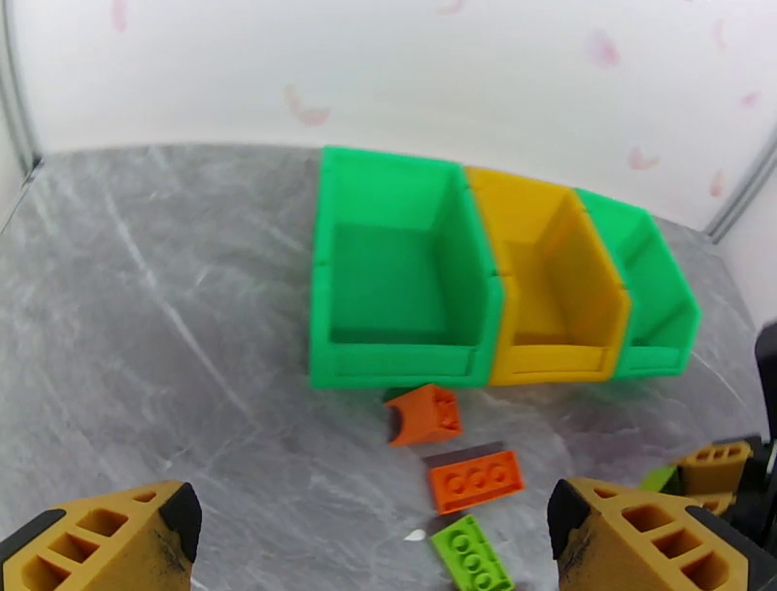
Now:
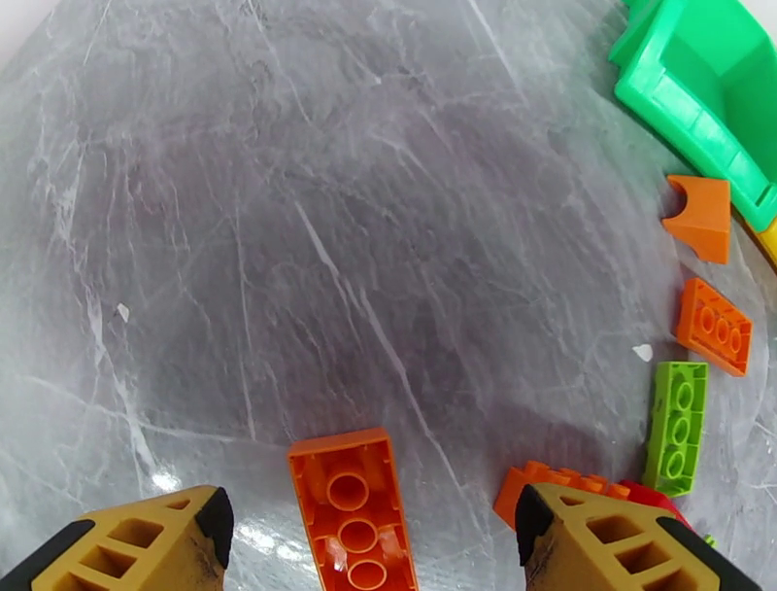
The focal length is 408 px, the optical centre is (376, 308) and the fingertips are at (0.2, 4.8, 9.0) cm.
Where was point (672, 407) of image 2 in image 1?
[457, 554]
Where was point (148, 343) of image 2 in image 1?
out of view
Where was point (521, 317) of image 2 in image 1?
[314, 567]
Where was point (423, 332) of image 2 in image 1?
out of view
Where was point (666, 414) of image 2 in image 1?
[456, 560]
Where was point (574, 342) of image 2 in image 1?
[357, 561]
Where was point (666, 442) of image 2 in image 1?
[467, 575]
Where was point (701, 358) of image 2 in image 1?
[470, 509]
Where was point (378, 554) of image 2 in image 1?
out of view
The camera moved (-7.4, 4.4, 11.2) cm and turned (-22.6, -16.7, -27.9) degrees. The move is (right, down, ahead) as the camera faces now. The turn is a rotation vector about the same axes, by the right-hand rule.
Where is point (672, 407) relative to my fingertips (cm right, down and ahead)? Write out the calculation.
Same point in image 1: (457, 554)
Lens distortion: too large to triangulate
Estimated depth ~ 14.2 cm
Right of the camera ~ 13.5 cm
Down from the camera ~ 4.5 cm
Offset = (right, down, depth) - fingertips = (13.5, 4.5, 14.2) - (0.2, 4.8, 9.0) = (13.3, -0.3, 5.2) cm
Between the fingers? no
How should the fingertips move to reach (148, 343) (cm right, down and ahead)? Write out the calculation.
Same point in image 1: out of view, so can't triangulate
Estimated depth ~ 13.5 cm
Right of the camera ~ -8.6 cm
Down from the camera ~ 1.3 cm
Offset = (right, down, depth) - fingertips = (-8.6, 1.3, 13.5) - (0.2, 4.8, 9.0) = (-8.8, -3.5, 4.5) cm
Between the fingers? no
